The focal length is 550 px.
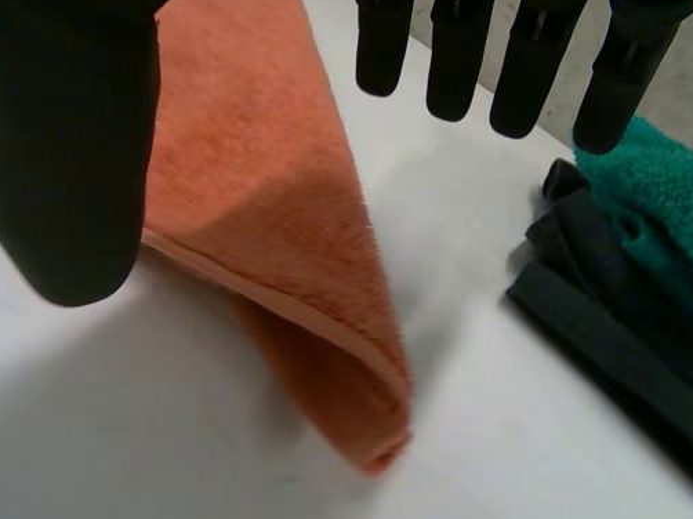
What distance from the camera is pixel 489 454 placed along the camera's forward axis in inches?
7.16

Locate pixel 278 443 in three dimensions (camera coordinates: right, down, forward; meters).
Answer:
(-0.018, 0.050, 0.146)

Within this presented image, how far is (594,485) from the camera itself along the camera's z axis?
0.195 m

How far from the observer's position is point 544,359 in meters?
0.242

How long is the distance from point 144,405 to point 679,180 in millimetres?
213

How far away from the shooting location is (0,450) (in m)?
0.114

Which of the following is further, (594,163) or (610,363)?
(594,163)

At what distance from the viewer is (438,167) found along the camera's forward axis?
35.0 cm

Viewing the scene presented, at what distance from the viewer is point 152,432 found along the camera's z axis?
5.19 inches

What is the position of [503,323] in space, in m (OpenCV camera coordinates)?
(0.072, 0.030, 0.248)

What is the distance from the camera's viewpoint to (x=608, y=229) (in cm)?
24.4

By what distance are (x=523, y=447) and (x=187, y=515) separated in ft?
0.404

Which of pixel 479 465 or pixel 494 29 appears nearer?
pixel 479 465

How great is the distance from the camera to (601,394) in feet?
0.793

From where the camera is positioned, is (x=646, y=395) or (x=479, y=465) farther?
(x=646, y=395)

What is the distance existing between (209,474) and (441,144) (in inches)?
12.09

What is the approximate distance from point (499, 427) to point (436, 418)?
1.12 inches

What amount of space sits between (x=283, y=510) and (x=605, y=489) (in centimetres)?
13.1

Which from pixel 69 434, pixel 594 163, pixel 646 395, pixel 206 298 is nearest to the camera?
pixel 69 434

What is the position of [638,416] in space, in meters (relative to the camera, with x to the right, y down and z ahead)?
(0.133, 0.071, 0.240)

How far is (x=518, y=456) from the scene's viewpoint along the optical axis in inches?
7.41

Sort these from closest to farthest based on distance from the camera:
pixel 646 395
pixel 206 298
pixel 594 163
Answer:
pixel 206 298 < pixel 646 395 < pixel 594 163

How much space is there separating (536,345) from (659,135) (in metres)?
0.148
